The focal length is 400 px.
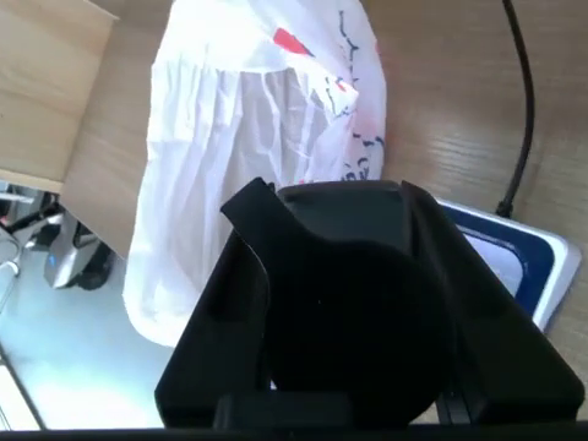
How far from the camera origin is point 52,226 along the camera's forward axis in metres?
1.86

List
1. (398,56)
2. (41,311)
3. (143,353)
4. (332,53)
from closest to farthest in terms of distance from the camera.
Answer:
(332,53), (398,56), (143,353), (41,311)

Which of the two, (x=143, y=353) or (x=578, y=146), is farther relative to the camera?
(x=143, y=353)

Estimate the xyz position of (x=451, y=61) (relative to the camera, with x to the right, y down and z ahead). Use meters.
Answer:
(0.121, -0.122, 0.303)

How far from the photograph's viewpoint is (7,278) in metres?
2.68

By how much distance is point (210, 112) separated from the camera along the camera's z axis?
1.379ft

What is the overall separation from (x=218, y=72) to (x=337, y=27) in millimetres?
160

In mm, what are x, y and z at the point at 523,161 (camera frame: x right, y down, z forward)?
(149, -39, 256)

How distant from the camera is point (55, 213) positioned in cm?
185.0

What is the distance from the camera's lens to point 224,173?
42.1cm

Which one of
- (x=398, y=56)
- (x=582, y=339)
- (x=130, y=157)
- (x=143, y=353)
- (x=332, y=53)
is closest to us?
(x=582, y=339)

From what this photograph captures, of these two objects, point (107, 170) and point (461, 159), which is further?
point (107, 170)

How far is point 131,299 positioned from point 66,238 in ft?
5.18

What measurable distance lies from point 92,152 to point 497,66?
0.60m

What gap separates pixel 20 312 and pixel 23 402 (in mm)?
538

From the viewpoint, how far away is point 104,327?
1885 millimetres

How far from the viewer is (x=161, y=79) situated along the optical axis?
0.39m

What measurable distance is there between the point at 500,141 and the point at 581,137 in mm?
46

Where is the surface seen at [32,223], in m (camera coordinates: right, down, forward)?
(-1.171, 0.013, 1.818)

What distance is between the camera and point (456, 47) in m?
0.30

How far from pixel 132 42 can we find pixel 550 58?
596 mm

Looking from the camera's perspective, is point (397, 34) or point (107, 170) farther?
point (107, 170)

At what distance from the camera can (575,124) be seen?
9.60 inches
